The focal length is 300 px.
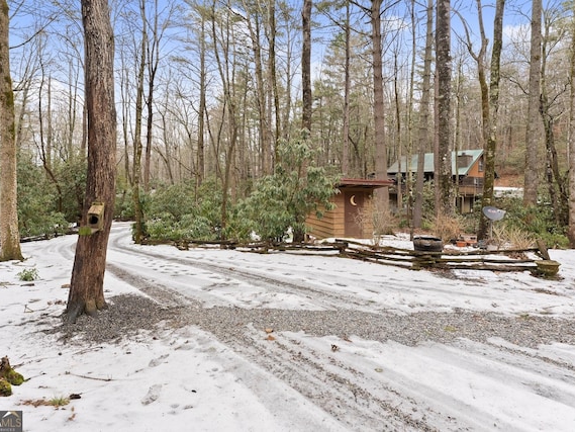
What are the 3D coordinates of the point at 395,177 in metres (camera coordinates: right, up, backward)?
(8.89, 3.17, -25.11)

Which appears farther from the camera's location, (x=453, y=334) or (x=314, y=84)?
(x=314, y=84)

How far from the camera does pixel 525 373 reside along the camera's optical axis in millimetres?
2294

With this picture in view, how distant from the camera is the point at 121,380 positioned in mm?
2221

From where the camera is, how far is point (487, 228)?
28.4ft

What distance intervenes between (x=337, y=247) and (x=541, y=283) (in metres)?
3.75

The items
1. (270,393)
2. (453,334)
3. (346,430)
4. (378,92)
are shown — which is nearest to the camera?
(346,430)

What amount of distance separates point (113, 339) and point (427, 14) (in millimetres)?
16628

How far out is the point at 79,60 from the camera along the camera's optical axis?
56.1 ft

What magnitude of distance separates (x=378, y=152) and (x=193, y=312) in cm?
972

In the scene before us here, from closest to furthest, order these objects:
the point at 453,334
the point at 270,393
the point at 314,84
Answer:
the point at 270,393 < the point at 453,334 < the point at 314,84

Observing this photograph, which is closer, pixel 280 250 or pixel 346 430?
pixel 346 430

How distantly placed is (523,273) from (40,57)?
2214 centimetres

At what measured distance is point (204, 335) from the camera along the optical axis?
2.99 meters

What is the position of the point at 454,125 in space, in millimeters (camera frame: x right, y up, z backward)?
(19395, 10480, -35622)

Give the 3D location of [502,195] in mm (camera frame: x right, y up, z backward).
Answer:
(10429, 982, -14880)

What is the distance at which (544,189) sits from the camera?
42.4 feet

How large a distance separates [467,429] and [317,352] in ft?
3.86

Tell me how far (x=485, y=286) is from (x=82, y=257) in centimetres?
550

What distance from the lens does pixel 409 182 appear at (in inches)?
776

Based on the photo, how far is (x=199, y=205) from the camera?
1255cm

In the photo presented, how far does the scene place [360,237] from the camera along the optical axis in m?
11.1

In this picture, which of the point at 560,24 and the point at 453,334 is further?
the point at 560,24
